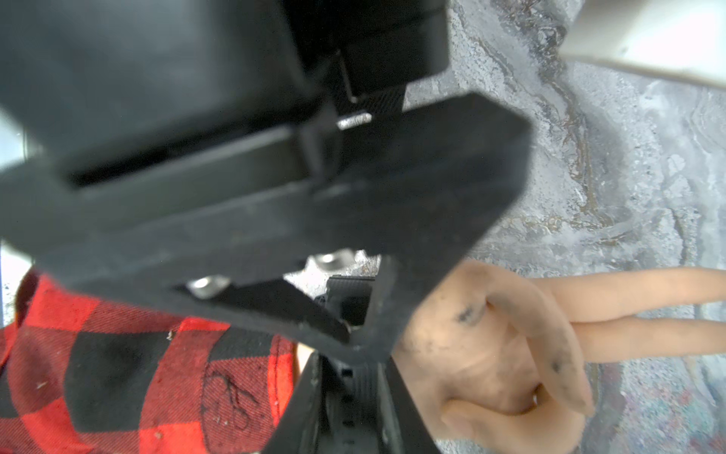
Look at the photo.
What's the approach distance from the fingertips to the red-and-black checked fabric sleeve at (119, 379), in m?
About 0.023 m.
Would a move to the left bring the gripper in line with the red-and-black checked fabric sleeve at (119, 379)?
Yep.
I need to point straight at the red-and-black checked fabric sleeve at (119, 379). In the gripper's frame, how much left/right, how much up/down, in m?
Left by 0.125 m, down by 0.043 m.
